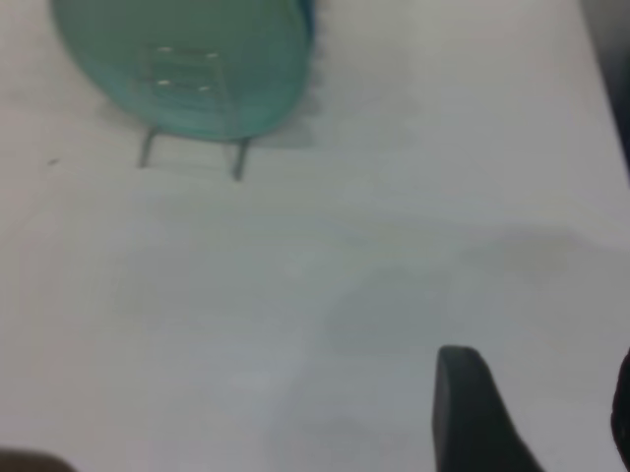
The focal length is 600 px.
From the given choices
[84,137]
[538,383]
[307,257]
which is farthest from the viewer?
[84,137]

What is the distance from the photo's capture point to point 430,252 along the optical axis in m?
0.496

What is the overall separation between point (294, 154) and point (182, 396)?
0.774 feet

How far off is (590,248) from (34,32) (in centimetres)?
56.7

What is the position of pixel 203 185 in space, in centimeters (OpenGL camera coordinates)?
(-9.3, 4.9, -52.2)

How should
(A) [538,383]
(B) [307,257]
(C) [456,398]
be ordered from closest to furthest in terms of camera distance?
(C) [456,398], (A) [538,383], (B) [307,257]

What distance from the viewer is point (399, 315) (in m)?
0.465

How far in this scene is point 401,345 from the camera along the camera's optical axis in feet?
1.481

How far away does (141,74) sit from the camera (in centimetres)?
51.3

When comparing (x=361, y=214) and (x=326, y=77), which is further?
(x=326, y=77)

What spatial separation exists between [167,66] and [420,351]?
31.0 cm

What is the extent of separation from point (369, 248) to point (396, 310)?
59mm

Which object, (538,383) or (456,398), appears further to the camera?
(538,383)

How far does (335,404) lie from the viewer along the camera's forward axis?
16.78 inches

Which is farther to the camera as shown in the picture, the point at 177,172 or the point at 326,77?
the point at 326,77

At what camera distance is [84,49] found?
498 mm

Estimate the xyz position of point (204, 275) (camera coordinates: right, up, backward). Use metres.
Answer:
(-0.084, -0.028, -0.476)

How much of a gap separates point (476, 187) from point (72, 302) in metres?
0.350

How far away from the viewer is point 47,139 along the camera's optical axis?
0.542 meters

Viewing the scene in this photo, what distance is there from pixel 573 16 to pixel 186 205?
0.471m

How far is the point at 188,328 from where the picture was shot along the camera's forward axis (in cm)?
45.2

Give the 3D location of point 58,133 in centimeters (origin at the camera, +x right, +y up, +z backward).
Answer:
(-22.7, 9.8, -54.6)

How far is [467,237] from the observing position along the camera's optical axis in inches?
19.86
